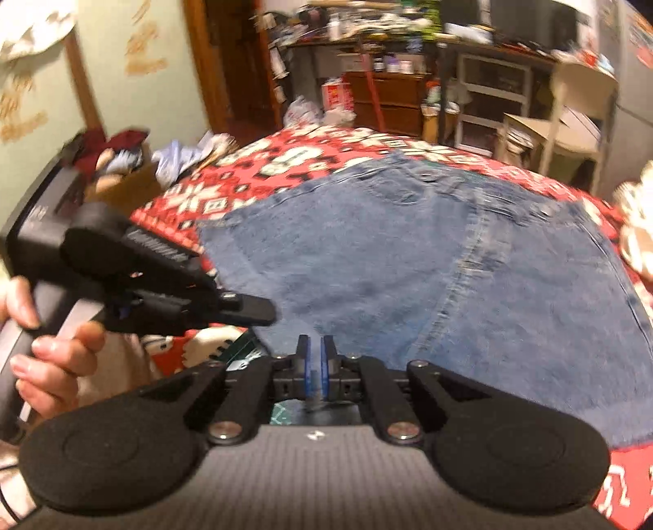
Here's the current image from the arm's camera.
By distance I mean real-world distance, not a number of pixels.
line length point [345, 72] to point [541, 310] ... 196.9 centimetres
depth to point [327, 299] ... 26.0 centimetres
point [390, 131] → point [476, 167] length ... 146.1 centimetres
measured distance point [327, 299] to point [476, 105] ... 187.8 centimetres
depth at point [476, 167] ... 45.1 centimetres
camera range to point [541, 310] ... 21.2 centimetres
